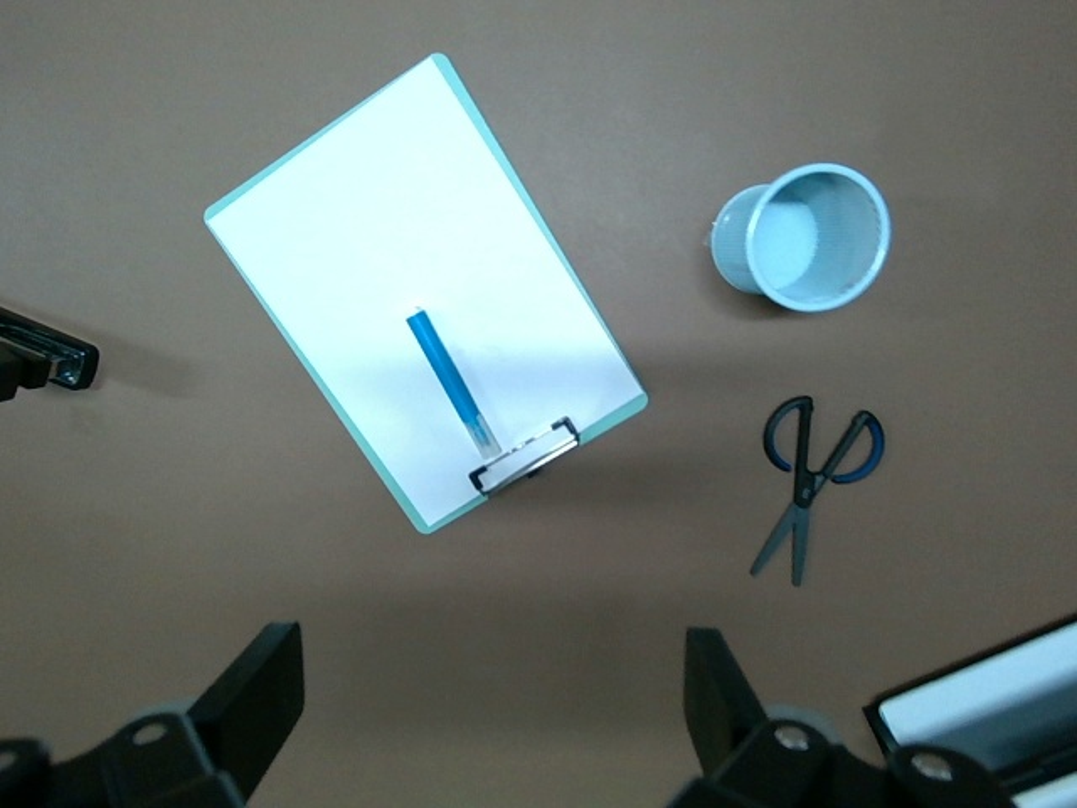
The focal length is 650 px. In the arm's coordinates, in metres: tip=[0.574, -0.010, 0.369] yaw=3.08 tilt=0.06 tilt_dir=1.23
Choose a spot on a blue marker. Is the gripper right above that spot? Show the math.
Blue marker: at (421, 324)
Going straight down, the gripper lands at: (532, 400)
Error right in the picture ≈ -0.084 m
Error up in the picture ≈ 0.063 m
Picture right, in the arm's axes = (cos(yaw), sin(yaw)) = (cos(3.08), sin(3.08)) = (-0.998, 0.062)
Picture up, in the arm's axes = (-sin(yaw), cos(yaw)) = (-0.062, -0.998)
Move = error right * picture right + error up * picture up = -0.084 * (-0.998, 0.062) + 0.063 * (-0.062, -0.998) = (0.080, -0.068) m
Target = tip + move = (0.574, -0.010) + (0.080, -0.068) = (0.654, -0.078) m
Length of the move = sqrt(0.080^2 + (-0.068)^2) = 0.105 m
Lined up (within 0.02 m)? 0.105 >= 0.02, so no
